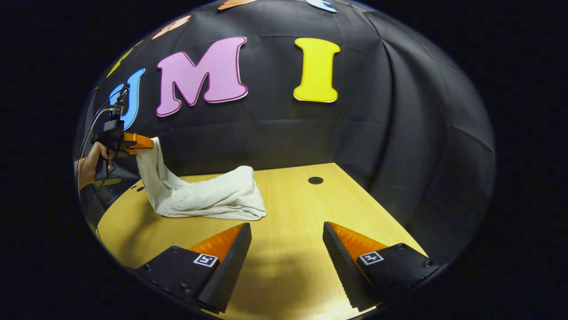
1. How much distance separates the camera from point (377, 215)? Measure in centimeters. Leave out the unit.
27.1
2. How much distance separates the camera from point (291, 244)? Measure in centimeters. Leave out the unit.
24.1
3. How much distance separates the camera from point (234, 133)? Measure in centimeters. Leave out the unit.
45.0
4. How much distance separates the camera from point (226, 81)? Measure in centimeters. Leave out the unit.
35.0
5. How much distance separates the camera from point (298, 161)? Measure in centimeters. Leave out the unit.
55.5
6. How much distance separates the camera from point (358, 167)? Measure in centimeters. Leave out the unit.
56.3
